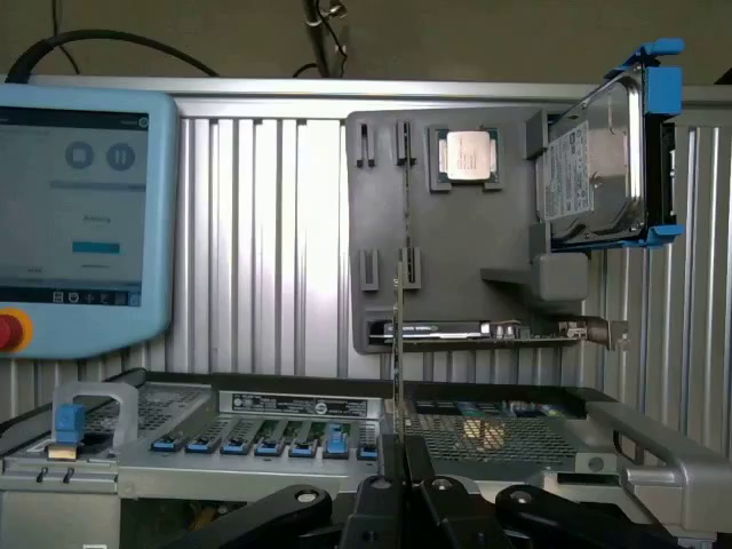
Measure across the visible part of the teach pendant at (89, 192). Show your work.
Physical size: about 22.4 cm
Opposite edges: (89, 88), (89, 356)
Size in pixels = 356 - 88 = 268 px
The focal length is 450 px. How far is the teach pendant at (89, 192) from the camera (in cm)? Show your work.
Depth = focal length * physical size / size in pixels = 450 * 22.4 / 268 = 37.6 cm
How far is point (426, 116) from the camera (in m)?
0.400
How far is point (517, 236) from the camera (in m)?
0.405
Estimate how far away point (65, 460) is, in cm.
24.8
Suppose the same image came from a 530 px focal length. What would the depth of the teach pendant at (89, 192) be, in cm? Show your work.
Depth = focal length * physical size / size in pixels = 530 * 22.4 / 268 = 44.3 cm
